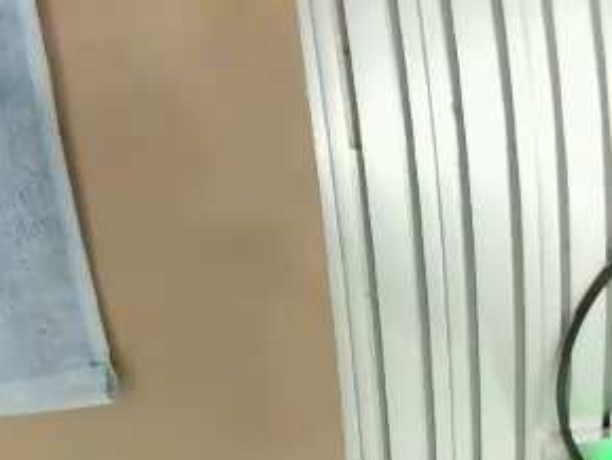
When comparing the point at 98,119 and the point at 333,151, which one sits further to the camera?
the point at 333,151

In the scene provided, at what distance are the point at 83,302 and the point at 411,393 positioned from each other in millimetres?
236

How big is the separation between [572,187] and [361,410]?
0.625ft

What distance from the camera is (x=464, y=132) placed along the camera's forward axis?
1.437 feet

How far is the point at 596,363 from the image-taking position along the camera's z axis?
46.5 centimetres

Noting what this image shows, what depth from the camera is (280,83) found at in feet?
0.978

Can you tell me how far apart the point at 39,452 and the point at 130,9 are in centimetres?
20.5

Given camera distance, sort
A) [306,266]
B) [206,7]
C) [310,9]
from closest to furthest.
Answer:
[206,7], [306,266], [310,9]

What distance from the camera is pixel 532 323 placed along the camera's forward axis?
1.512 ft

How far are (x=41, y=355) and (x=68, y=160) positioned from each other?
89 millimetres

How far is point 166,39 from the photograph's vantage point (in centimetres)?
29.5

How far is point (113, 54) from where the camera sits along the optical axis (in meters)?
0.296

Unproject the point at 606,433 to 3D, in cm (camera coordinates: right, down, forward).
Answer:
(20.3, 13.0, 47.4)

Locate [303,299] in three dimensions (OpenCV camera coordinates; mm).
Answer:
(-1, 29, 316)

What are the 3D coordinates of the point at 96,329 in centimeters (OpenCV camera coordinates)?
(-9.0, 4.2, 32.1)

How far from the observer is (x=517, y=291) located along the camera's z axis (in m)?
0.457

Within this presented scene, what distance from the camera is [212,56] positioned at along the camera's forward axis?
0.296 meters

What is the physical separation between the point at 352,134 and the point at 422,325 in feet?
0.403

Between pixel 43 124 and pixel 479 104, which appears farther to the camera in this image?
pixel 479 104

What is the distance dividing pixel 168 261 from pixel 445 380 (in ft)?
0.750

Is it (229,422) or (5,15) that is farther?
(229,422)

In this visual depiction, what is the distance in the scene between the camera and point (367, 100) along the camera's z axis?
17.06 inches

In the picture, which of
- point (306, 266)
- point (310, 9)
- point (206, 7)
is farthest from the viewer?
point (310, 9)
